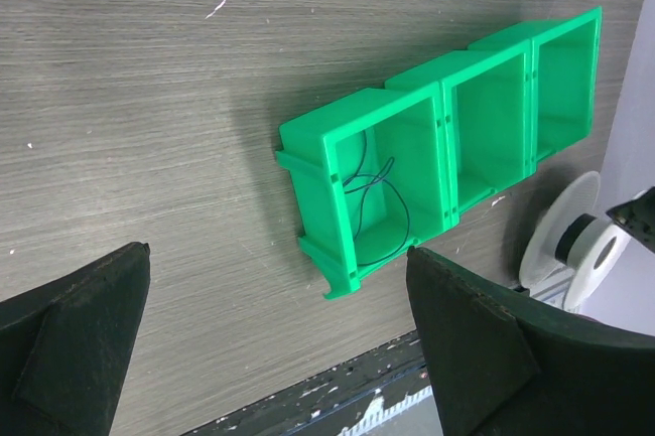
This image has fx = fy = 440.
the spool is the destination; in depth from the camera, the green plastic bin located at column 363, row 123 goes farther
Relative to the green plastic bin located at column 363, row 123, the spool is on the right in the image.
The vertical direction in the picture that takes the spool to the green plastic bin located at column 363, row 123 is up.
